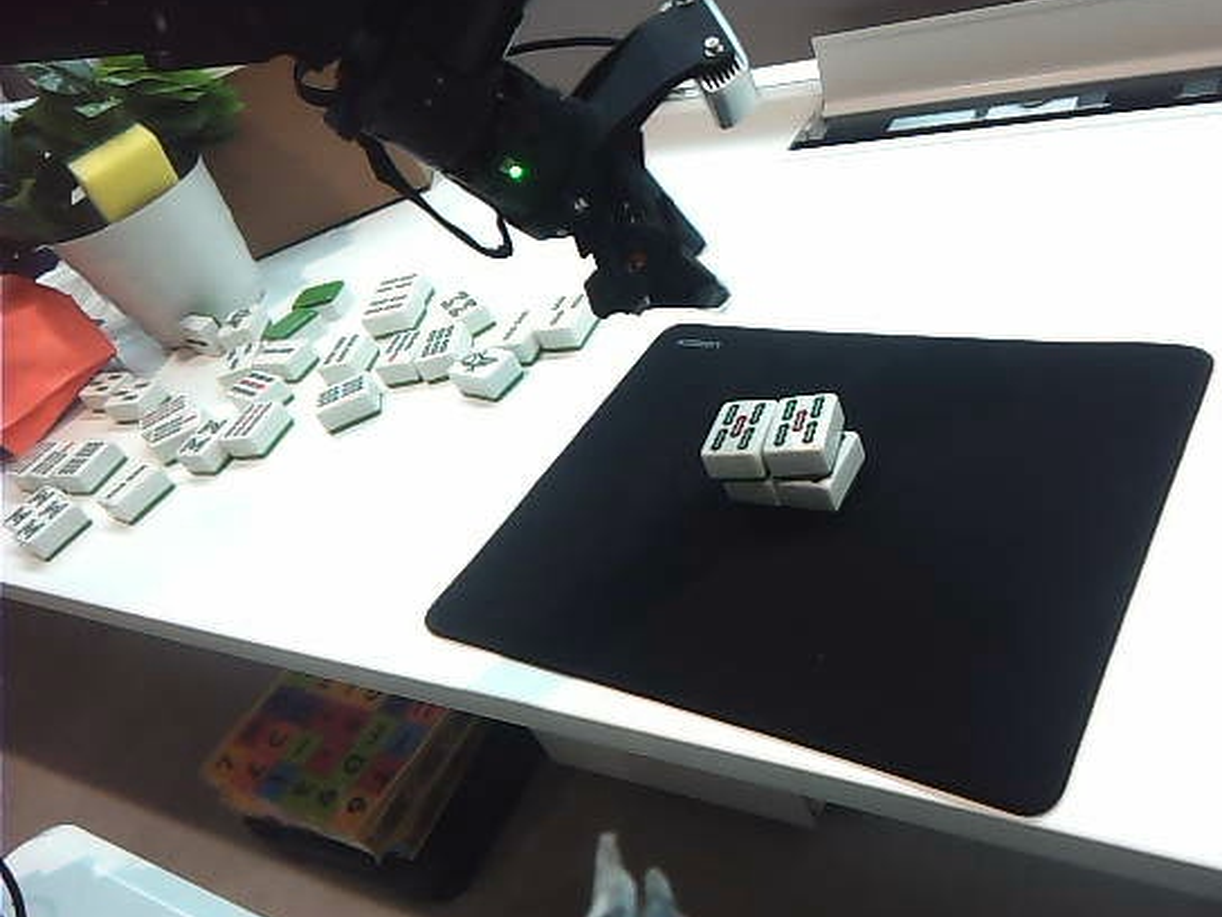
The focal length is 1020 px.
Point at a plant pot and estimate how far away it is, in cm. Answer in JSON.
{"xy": [171, 261], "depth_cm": 93.4}
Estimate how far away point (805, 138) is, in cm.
89.2
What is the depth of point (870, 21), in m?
0.906
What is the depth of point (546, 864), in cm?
137.2
